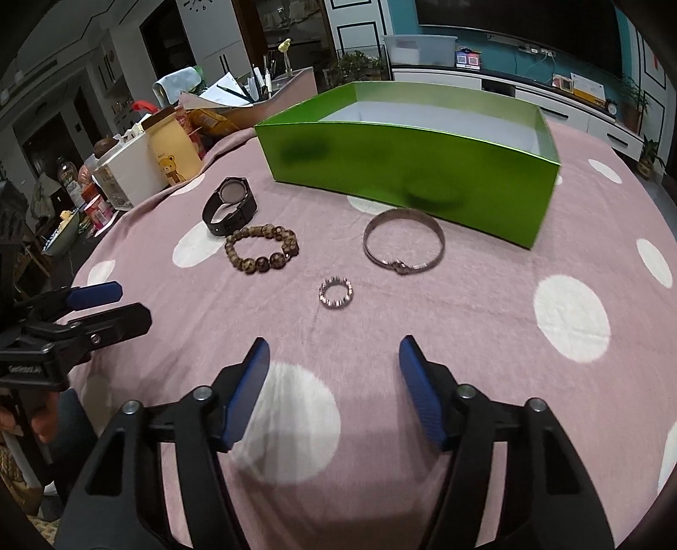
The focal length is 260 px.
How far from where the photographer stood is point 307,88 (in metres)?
0.460

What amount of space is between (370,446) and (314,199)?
21.3 cm

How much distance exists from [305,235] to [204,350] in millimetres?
120

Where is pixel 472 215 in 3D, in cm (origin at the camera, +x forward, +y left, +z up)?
(17.3, -10.3, 4.4)

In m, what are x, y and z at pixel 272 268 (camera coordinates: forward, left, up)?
(0.196, 0.048, 0.005)

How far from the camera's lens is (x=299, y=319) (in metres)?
0.161

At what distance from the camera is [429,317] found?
0.144 meters

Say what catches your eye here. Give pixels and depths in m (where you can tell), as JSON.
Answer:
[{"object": "small beaded ring", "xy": [335, 292]}, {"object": "silver bangle", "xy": [403, 240]}, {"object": "open green box", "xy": [406, 173], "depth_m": 0.181}, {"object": "TV cabinet", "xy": [528, 89]}, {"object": "black watch", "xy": [230, 204]}, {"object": "brown bead bracelet", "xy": [261, 247]}]

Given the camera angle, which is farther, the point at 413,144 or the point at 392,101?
the point at 392,101

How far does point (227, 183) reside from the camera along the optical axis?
0.254 m

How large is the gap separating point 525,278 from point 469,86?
177.0 cm

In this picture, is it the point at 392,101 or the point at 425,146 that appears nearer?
the point at 425,146

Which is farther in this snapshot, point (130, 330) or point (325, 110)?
point (325, 110)

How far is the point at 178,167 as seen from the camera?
348mm

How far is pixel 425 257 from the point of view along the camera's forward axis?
6.85 inches

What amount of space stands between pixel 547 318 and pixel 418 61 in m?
1.860

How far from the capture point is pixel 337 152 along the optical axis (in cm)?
20.5

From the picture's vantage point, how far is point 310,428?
4.58 inches
